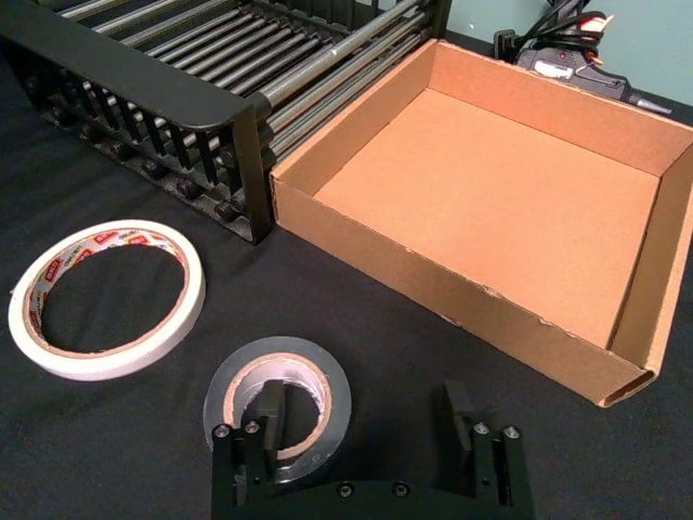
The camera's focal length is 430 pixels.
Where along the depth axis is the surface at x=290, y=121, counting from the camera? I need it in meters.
0.235 m
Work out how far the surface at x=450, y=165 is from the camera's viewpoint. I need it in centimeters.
29.8 cm
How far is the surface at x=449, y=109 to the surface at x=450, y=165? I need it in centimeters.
6.9 cm
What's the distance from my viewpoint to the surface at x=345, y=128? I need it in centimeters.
26.9 cm
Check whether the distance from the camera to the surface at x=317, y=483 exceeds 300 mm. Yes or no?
No
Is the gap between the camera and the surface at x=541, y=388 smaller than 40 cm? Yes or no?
Yes
